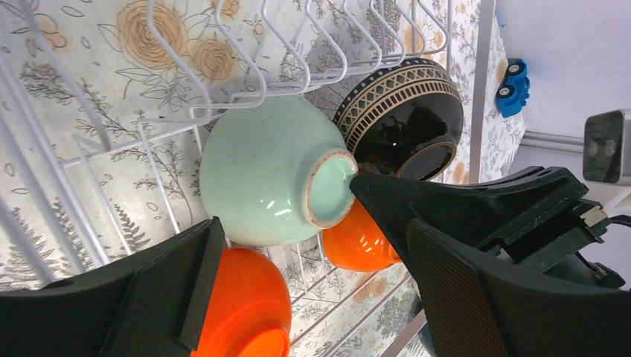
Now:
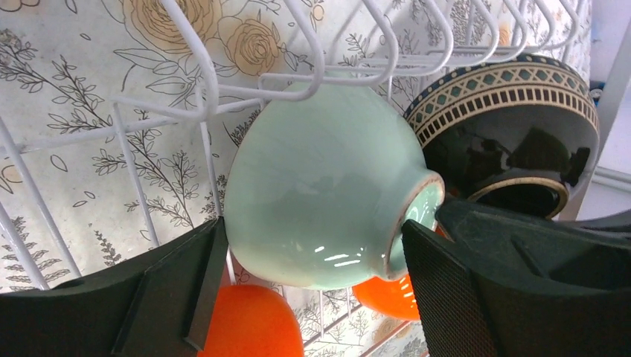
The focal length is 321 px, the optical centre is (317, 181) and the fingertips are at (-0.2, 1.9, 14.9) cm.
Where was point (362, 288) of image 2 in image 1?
[331, 248]
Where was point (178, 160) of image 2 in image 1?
[168, 147]
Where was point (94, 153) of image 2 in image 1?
[109, 146]
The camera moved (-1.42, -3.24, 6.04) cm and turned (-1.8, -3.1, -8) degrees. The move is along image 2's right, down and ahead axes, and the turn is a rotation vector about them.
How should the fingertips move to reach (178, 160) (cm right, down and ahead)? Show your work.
In image 1: (168, 147)
Lens distortion: small
Without the rotation = (168, 147) rotated by (1.8, 3.1, 8) degrees = (195, 119)
Parallax in y = 119 - 160 = -41 px
Pixels from centre = 119 - 181 = -62 px
Depth = (focal length · move down - pixels from centre · move ahead) / parallax = (321 · (-3.24) - (-62) · 6.04) / (-41) = (-1040.04 - (-374.48)) / (-41) = -665.56 / (-41) = 16.2 cm
Right of the camera = (x - centre x) · depth / focal length = (178 - 317) · 16.2 / 321 = -7.0 cm
Down from the camera = (y - centre y) · depth / focal length = (160 - 181) · 16.2 / 321 = -1.1 cm
Offset = (right, down, depth) - fingertips = (-7.0, -1.1, 16.2) - (-0.2, 1.9, 14.9) = (-6.8, -3.0, 1.3) cm
Would closing now pinch that exact spot? no
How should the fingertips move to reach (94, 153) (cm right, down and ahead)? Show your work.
In image 1: (109, 146)
Lens distortion: small
Without the rotation = (109, 146) rotated by (1.8, 3.1, 8) degrees = (139, 110)
Parallax in x = 139 - 94 = 45 px
Pixels from centre = 139 - 317 = -178 px
Depth = (focal length · move right - pixels from centre · move ahead) / parallax = (321 · (-1.42) - (-178) · 6.04) / 45 = (-455.82 - (-1075.12)) / 45 = 619.3 / 45 = 13.8 cm
Right of the camera = (x - centre x) · depth / focal length = (94 - 317) · 13.8 / 321 = -9.6 cm
Down from the camera = (y - centre y) · depth / focal length = (153 - 181) · 13.8 / 321 = -1.2 cm
Offset = (right, down, depth) - fingertips = (-9.6, -1.2, 13.8) - (-0.2, 1.9, 14.9) = (-9.4, -3.1, -1.1) cm
Would closing now pinch that exact spot? no
